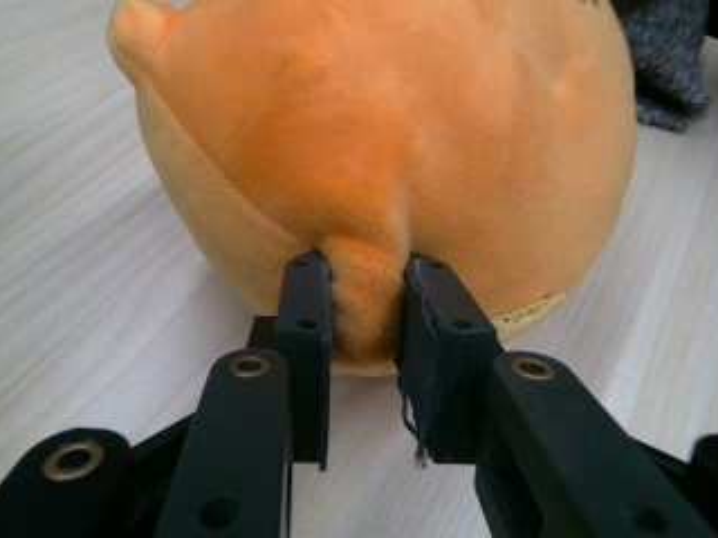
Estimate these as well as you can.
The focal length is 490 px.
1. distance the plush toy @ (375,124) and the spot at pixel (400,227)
2.4 cm.
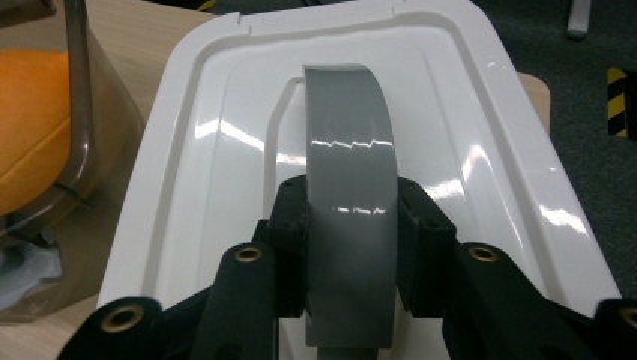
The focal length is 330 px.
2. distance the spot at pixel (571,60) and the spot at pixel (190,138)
160.3 cm.
